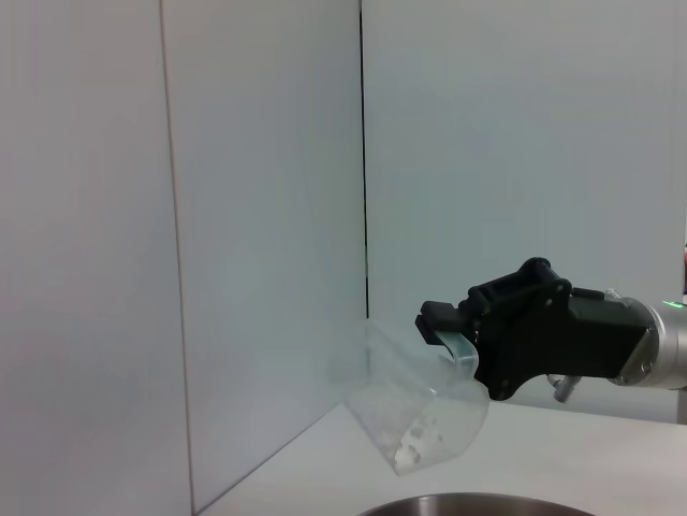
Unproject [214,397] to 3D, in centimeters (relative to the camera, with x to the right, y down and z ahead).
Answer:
(-11.5, 12.8, 61.8)

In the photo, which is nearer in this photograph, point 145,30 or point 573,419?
point 145,30

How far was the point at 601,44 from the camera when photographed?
0.749 m

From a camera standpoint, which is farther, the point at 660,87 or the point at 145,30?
the point at 660,87

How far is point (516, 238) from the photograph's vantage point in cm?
82.7

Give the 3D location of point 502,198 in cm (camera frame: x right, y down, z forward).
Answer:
(21.0, -7.9, 82.6)

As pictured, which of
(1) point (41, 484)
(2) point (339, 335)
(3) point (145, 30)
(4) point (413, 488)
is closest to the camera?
(1) point (41, 484)

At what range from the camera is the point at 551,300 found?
0.393m

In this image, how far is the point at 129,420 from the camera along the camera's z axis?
520 mm

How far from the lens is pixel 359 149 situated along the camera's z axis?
88.2 centimetres

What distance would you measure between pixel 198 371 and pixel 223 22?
318 millimetres

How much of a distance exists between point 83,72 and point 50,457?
26.6 centimetres

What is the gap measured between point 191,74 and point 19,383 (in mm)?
285

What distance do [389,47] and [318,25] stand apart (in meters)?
0.132

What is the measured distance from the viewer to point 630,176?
0.760 meters

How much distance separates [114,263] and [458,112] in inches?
19.85

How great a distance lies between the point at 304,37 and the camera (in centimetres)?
73.3

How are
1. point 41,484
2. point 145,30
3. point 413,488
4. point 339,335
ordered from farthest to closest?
1. point 339,335
2. point 413,488
3. point 145,30
4. point 41,484

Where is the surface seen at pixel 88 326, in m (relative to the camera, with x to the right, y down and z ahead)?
(-0.179, 0.047, 0.476)

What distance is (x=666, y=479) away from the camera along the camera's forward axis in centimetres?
63.6

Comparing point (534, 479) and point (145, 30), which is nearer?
point (145, 30)

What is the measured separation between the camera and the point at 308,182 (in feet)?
2.487

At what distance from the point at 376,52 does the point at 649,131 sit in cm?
34.9
